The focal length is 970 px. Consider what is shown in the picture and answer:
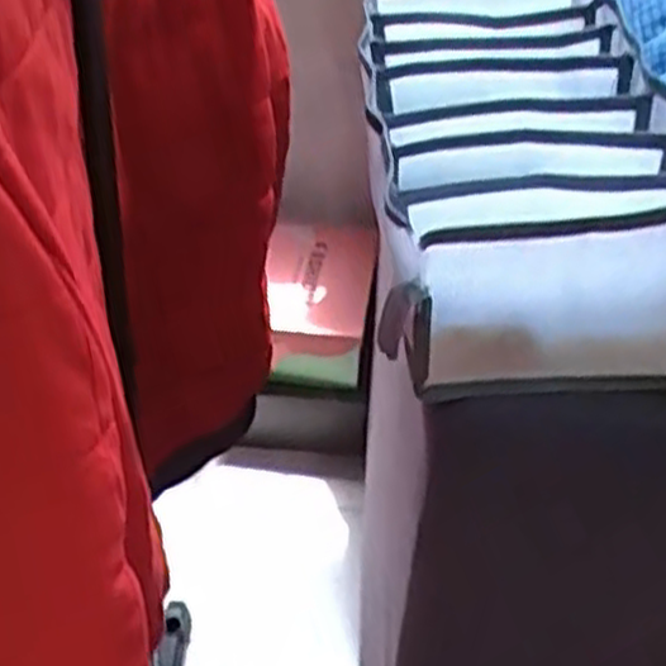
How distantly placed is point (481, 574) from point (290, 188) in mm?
1134

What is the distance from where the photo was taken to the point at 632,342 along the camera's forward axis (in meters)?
0.52

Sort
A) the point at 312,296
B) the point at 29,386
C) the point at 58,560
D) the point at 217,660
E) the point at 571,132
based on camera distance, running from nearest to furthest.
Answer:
the point at 29,386 → the point at 58,560 → the point at 571,132 → the point at 217,660 → the point at 312,296

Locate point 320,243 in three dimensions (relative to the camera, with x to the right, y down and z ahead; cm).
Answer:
(-2.0, -15.0, 162.4)

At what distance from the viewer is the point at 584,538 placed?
59.8 centimetres

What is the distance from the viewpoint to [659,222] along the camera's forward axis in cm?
47.4

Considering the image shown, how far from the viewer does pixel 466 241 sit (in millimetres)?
471

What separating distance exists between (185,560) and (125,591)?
0.89 metres

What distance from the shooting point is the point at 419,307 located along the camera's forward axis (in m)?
0.50

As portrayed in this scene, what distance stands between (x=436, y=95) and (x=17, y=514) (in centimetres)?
36.4

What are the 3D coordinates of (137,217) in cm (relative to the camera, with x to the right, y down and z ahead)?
(-15.4, -9.1, 76.4)

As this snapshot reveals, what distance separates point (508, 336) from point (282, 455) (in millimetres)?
961

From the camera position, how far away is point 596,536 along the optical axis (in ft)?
1.96

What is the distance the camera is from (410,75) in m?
0.66

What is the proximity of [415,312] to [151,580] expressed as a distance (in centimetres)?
29.9

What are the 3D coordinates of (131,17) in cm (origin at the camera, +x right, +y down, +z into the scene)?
(-14.1, -22.0, 67.3)

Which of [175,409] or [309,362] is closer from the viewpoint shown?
[175,409]

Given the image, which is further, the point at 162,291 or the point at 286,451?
the point at 286,451

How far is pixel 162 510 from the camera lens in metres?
1.39

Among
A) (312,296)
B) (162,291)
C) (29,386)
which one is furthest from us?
(312,296)

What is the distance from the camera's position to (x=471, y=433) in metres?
0.56

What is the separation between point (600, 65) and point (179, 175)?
323 millimetres

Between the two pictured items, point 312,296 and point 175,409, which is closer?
point 175,409
